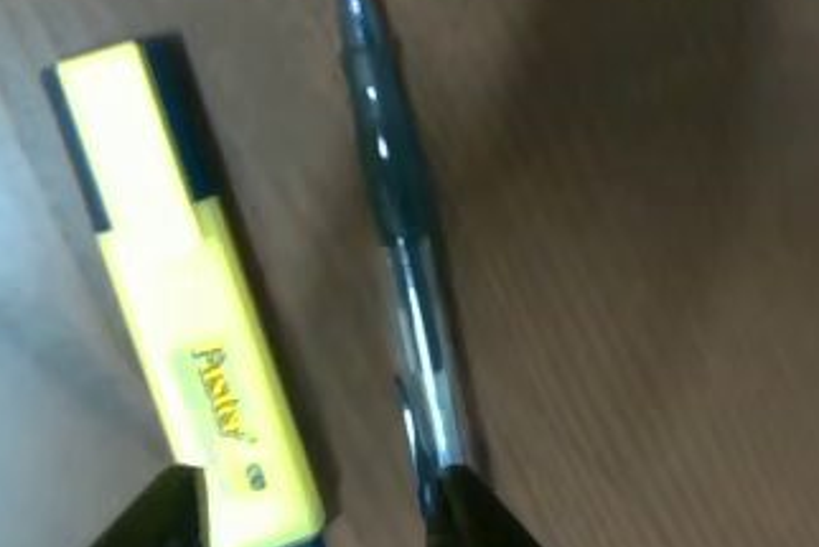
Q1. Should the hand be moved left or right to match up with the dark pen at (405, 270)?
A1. right

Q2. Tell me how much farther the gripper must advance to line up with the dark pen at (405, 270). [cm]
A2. 8.6

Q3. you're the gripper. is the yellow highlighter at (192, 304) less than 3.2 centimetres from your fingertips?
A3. No

